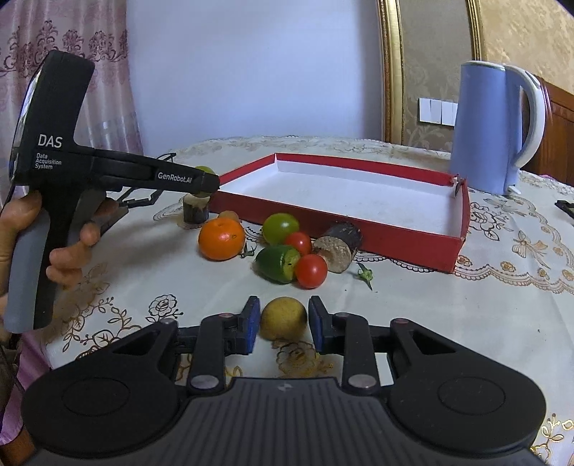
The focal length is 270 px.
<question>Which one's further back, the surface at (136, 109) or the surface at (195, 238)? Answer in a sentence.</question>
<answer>The more distant is the surface at (136, 109).</answer>
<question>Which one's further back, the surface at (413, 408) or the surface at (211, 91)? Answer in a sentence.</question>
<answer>The more distant is the surface at (211, 91).</answer>
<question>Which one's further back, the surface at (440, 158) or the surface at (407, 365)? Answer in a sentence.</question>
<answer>The more distant is the surface at (440, 158).</answer>
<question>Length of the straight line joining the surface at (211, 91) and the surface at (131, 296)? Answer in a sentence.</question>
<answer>I get 112.0 cm.</answer>
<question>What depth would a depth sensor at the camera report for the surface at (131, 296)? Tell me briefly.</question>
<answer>Estimated at 21.1 cm.</answer>
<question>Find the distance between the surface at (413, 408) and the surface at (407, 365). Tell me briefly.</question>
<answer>Somewhere around 2.0 cm.</answer>
